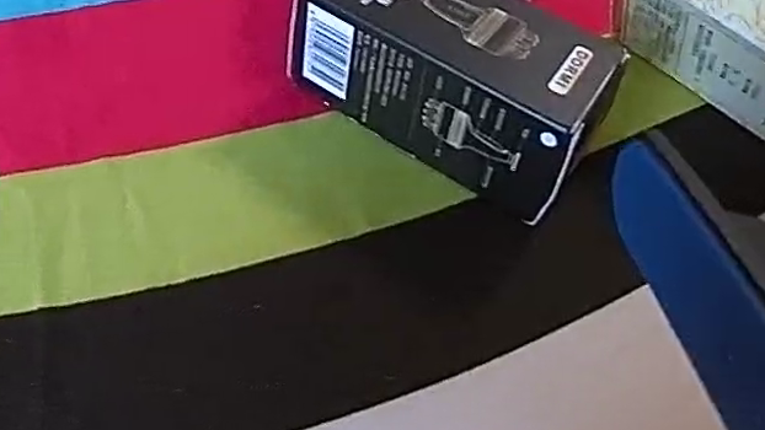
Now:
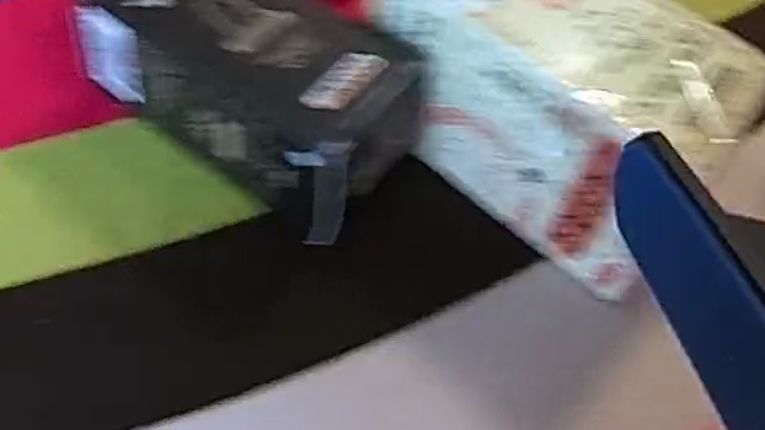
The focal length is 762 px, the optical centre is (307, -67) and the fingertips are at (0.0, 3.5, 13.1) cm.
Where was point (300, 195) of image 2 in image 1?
[519, 178]
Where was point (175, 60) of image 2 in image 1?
[401, 54]
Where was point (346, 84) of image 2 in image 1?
[569, 75]
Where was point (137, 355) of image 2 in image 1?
[364, 334]
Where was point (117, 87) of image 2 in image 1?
[322, 82]
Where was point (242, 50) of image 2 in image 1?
[474, 43]
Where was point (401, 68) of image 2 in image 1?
[611, 61]
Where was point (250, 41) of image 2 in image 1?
[476, 35]
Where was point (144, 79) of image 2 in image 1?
[354, 74]
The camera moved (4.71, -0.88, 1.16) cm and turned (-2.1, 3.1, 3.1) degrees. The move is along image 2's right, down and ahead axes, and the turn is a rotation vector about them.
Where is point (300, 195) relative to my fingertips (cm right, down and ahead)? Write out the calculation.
In image 1: (519, 178)
Lens distortion: too large to triangulate
Depth by eye: about 16.9 cm
Right of the camera: about -0.1 cm
Down from the camera: about 6.1 cm
From the fingertips = (right, down, depth) - fingertips = (-0.1, 6.1, 16.9) - (0.0, 3.5, 13.1) = (-0.1, 2.6, 3.8) cm
Between the fingers? no
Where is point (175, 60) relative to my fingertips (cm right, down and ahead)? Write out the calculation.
In image 1: (401, 54)
Lens distortion: small
Without the rotation = (401, 54) rotated by (2.1, -3.1, -3.1) degrees = (365, 21)
Parallax in x = 365 - 175 = 190 px
Pixels from centre = 365 - 307 = 58 px
Depth = (focal length * move right - pixels from centre * move ahead) / parallax = (762 * 4.71 - 58 * 1.16) / 190 = (3589.02 - 67.28) / 190 = 3521.74 / 190 = 18.5 cm
Right of the camera: about -3.3 cm
Down from the camera: about 3.2 cm
From the fingertips = (right, down, depth) - fingertips = (-3.3, 3.2, 18.5) - (0.0, 3.5, 13.1) = (-3.3, -0.3, 5.4) cm
Between the fingers? no
